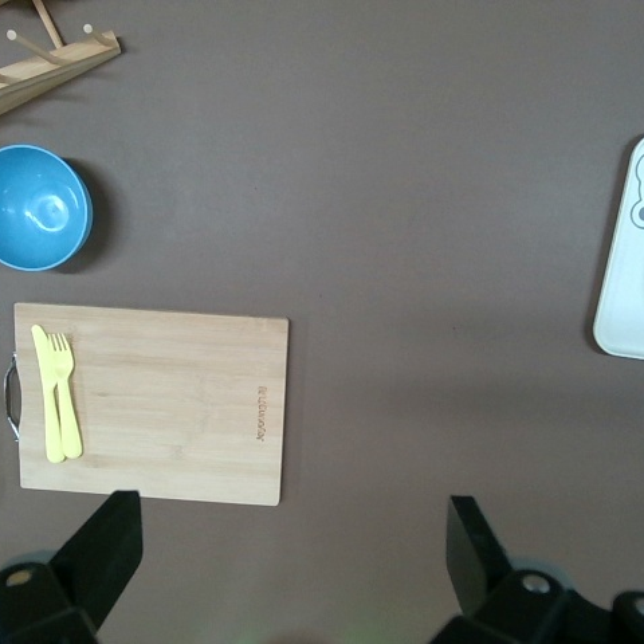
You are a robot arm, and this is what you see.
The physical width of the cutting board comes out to 32.4 cm.
